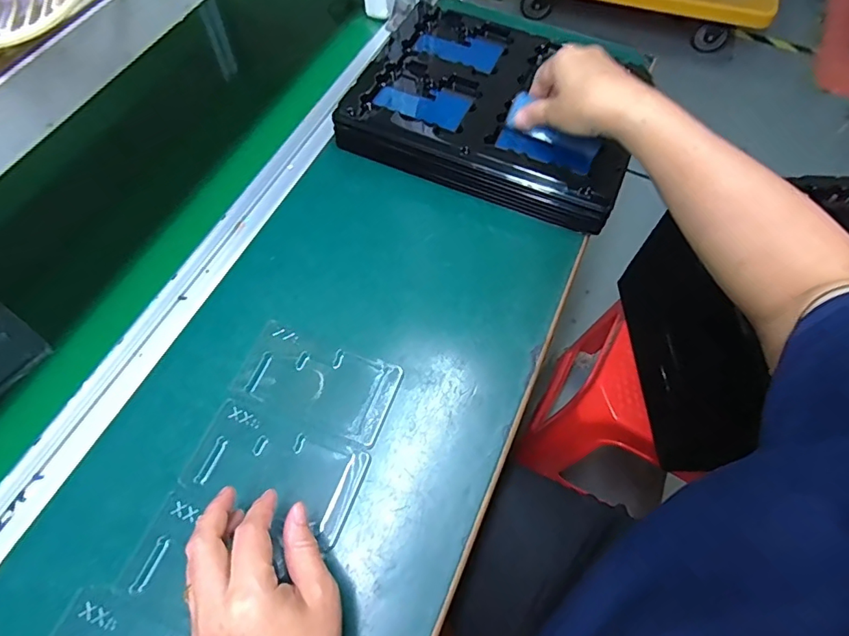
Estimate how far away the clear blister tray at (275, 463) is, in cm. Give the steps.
Edges: (204, 437), (353, 505)
Physical size ≈ 12.7 cm
Size in pixels = √((353 − 204)² + (505 − 437)²) = 164 px
Focal length ≈ 500 px
Distance from the camera = focal length × physical size ÷ size in pixels = 500 × 12.7 ÷ 164 = 38.7 cm
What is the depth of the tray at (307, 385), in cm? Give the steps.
Edges: (247, 357), (388, 410)
Physical size ≈ 12.8 cm
Size in pixels = √((388 − 247)² + (410 − 357)²) = 151 px
Distance from the camera = focal length × physical size ÷ size in pixels = 500 × 12.8 ÷ 151 = 42.4 cm
